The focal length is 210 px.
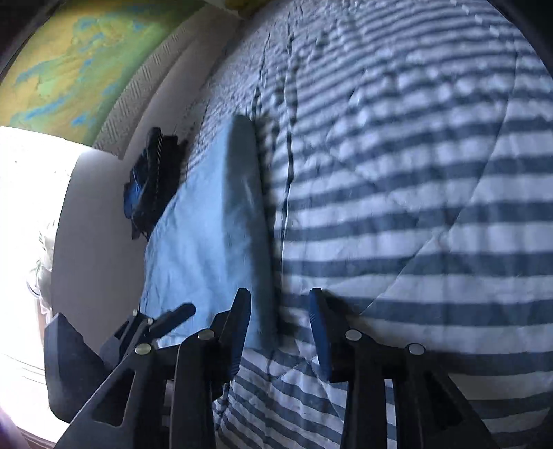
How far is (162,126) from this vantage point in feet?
2.459

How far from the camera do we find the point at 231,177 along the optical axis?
0.644ft

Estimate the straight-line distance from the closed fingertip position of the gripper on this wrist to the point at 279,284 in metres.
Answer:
0.032

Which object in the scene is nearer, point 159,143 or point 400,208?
point 400,208

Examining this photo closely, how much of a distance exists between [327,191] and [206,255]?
15.4 centimetres

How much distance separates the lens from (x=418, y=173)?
0.095m

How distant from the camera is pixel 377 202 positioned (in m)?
0.114

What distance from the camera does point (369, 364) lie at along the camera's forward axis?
0.061m

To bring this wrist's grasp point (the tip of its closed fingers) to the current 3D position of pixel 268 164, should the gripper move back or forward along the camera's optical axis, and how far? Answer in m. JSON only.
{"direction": "forward", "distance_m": 0.068}

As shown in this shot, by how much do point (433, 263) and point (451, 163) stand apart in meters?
0.056

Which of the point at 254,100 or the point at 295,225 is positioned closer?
the point at 295,225

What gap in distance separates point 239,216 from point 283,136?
0.088m

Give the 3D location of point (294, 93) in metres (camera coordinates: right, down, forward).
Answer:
(0.022, -0.157, 0.187)

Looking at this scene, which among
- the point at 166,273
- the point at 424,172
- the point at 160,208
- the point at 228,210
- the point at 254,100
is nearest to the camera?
the point at 424,172

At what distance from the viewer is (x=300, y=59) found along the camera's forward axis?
19.4 centimetres

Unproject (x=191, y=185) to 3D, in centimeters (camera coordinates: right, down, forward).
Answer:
(-12.7, -8.5, 30.4)

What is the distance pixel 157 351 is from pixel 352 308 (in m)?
0.103

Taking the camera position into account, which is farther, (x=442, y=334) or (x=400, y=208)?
(x=400, y=208)

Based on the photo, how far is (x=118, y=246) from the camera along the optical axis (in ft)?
2.193

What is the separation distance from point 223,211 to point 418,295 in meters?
0.167

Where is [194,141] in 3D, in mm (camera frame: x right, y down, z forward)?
(-199, -249, 467)

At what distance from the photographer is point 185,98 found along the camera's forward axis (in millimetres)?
805

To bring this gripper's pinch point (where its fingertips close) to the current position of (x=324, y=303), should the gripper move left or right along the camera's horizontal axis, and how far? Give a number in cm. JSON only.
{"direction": "right", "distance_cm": 2.4}

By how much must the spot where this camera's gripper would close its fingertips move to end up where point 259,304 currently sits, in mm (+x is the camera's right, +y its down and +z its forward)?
(-12, 10, 23)

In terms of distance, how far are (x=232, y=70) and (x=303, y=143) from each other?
0.478 m

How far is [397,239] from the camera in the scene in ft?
0.335

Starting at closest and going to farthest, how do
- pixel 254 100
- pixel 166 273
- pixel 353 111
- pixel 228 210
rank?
1. pixel 353 111
2. pixel 228 210
3. pixel 254 100
4. pixel 166 273
